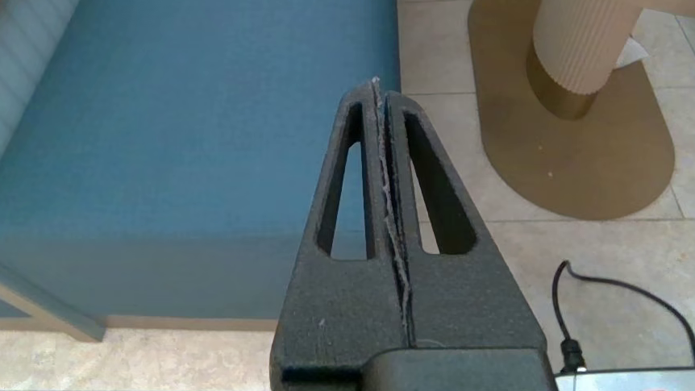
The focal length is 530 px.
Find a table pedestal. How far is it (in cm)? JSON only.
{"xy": [576, 139], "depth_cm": 108.3}
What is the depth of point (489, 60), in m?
1.23
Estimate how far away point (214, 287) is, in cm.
70.3
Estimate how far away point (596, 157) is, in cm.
105.7
